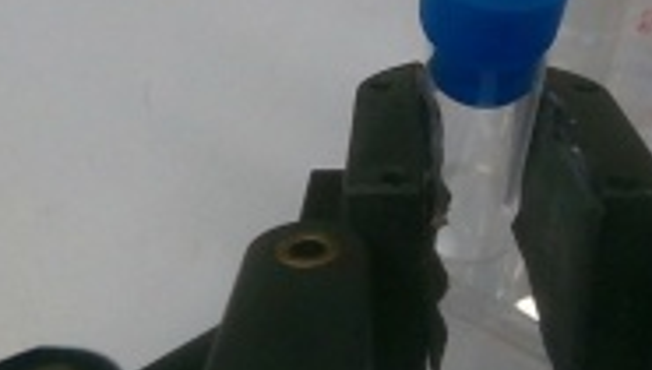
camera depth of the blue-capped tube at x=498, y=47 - 6.6 cm.
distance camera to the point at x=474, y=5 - 6.2 cm.
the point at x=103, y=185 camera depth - 21.2 cm.
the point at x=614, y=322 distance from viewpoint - 7.8 cm.
